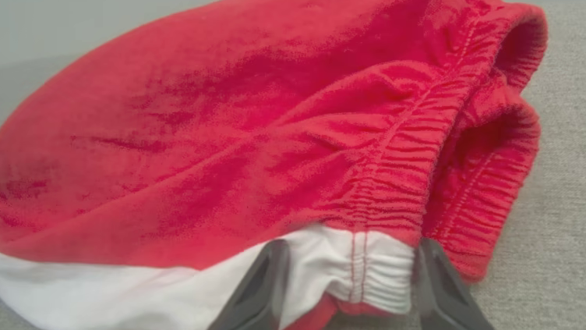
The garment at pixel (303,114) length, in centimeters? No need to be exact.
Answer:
24 centimeters.
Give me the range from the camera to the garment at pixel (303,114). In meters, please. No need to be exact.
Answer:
0.13 meters.
